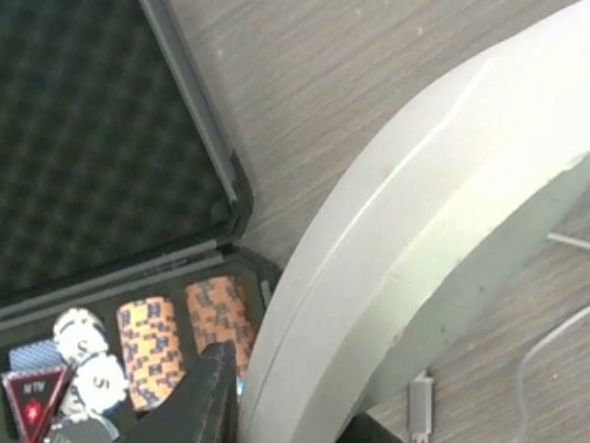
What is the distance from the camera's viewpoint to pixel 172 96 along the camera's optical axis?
44.8 centimetres

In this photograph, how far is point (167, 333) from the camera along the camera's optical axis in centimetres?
45.9

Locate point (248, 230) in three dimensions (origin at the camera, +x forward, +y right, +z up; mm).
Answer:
(524, -34, -8)

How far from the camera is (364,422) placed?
95 mm

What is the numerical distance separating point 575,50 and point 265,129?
18.21 inches

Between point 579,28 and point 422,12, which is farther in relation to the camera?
point 422,12

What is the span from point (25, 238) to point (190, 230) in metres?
0.121

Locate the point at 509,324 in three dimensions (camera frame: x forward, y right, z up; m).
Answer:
(0.459, 0.138, -0.067)

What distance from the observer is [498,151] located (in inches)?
3.05

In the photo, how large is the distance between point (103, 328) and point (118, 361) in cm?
2.7

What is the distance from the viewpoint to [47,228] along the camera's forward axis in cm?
49.3

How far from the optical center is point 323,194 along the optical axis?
0.514m

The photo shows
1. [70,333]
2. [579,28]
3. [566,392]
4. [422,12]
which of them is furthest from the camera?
[422,12]

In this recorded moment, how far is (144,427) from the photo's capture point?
0.094m

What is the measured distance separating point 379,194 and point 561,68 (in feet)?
0.082

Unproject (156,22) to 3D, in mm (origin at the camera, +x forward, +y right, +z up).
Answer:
(410, -79, 112)

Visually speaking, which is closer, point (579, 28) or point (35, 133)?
point (579, 28)

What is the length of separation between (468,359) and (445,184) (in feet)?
1.325

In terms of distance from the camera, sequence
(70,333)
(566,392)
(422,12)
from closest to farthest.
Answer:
(566,392)
(70,333)
(422,12)

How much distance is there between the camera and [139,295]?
0.477 metres

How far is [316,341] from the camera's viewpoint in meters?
0.085

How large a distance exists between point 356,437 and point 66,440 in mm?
424
